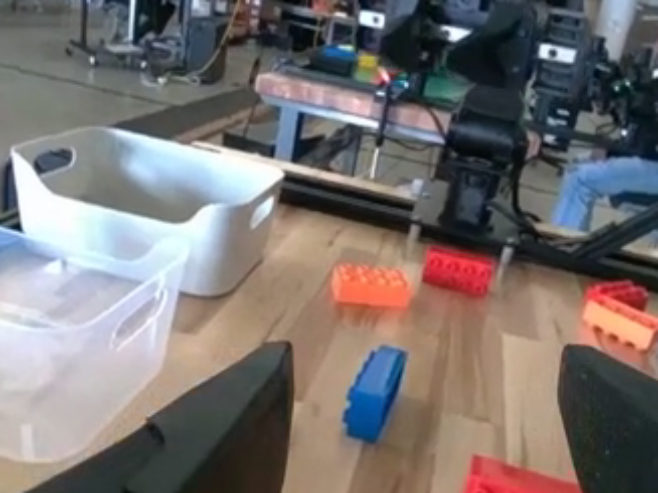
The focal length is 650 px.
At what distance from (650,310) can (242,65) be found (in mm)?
4385

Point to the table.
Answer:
[405,379]

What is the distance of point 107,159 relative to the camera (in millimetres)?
624

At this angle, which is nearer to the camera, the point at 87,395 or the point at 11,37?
the point at 87,395

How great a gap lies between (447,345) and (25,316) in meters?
0.30

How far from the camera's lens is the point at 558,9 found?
0.48 m

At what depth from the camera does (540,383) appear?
470 mm

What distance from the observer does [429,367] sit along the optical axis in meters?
0.47

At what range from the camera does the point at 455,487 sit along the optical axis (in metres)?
0.35

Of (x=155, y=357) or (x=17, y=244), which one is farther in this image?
(x=17, y=244)

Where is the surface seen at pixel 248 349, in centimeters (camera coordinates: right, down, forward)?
(-5.4, 7.1, 45.2)

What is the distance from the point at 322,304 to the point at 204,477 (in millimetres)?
471

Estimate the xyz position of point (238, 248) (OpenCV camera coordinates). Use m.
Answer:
(-0.070, 0.002, 0.519)

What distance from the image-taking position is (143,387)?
0.39m

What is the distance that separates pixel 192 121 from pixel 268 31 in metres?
1.03

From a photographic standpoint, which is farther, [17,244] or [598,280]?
[598,280]

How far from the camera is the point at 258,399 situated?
0.270ft

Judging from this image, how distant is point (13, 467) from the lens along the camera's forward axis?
1.043 ft
